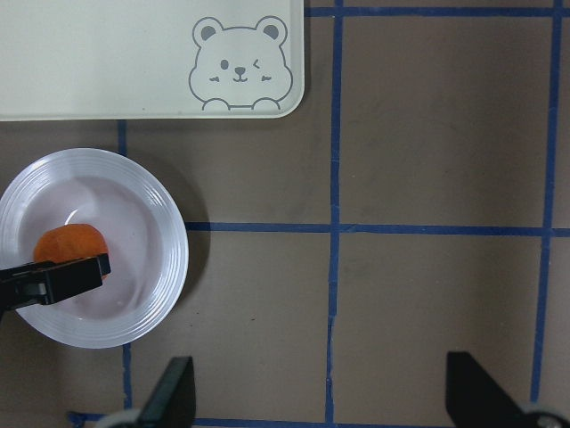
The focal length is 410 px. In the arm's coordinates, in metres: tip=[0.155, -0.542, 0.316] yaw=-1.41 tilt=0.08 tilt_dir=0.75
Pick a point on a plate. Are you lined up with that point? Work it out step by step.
Plate: pixel (95, 187)
Where the gripper would land: (311, 257)
Offset right in the image ≈ -0.240 m
Offset up in the image ≈ 0.083 m
Image right, in the arm's axes = (cos(yaw), sin(yaw)) = (cos(-1.41), sin(-1.41)) = (0.160, -0.987)
Image up, in the arm's axes = (-sin(yaw), cos(yaw)) = (0.987, 0.160)
Move = offset right × image right + offset up × image up = -0.240 × (0.160, -0.987) + 0.083 × (0.987, 0.160) = (0.044, 0.250) m
New position = tip + move = (0.155, -0.542) + (0.044, 0.250) = (0.199, -0.292) m
Distance to move = √(0.044² + 0.250²) = 0.254 m
Lined up (within 0.02 m)? 0.254 ≥ 0.02, so no
